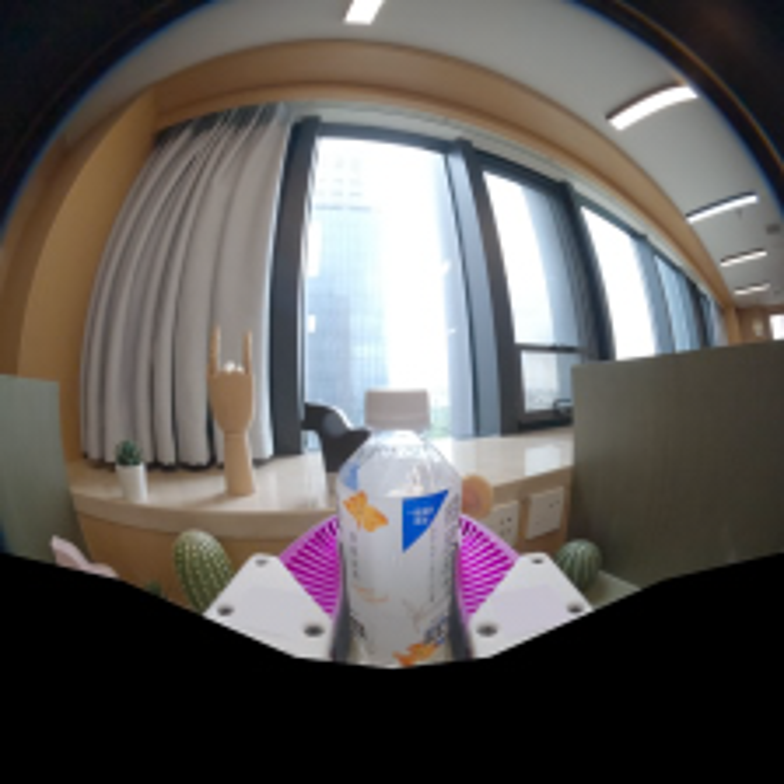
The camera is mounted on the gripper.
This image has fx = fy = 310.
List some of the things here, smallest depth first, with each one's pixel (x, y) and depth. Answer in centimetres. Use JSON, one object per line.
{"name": "green cactus plush", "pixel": [204, 568], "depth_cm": 27.4}
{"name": "green cactus plush", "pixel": [579, 558], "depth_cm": 36.9}
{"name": "wooden hand model", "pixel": [229, 390], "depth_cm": 45.1}
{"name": "white power outlet", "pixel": [502, 519], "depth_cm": 45.7}
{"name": "white power outlet", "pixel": [544, 512], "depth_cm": 48.3}

